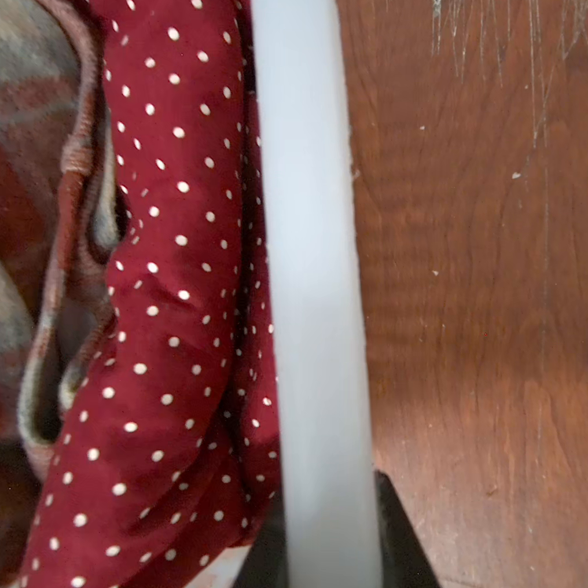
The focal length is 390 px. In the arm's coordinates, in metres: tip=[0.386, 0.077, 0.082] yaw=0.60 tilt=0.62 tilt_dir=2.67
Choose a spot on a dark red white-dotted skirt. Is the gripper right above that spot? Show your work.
Dark red white-dotted skirt: pixel (162, 235)
Spot straight below the gripper: (402, 421)
Gap right in the picture ~ -0.078 m
Gap up in the picture ~ 0.068 m
Picture right, in the arm's axes = (cos(yaw), sin(yaw)) = (cos(0.60), sin(0.60)) = (0.825, 0.565)
Picture up, in the arm's axes = (-sin(yaw), cos(yaw)) = (-0.565, 0.825)
Move = gap right * picture right + gap up * picture up = -0.078 * (0.825, 0.565) + 0.068 * (-0.565, 0.825) = (-0.103, 0.012) m
Goal = tip + move = (0.386, 0.077) + (-0.103, 0.012) = (0.283, 0.089) m
Length of the move = sqrt((-0.103)**2 + 0.012**2) = 0.104 m
Lined up (within 0.02 m)? 0.104 >= 0.02, so no
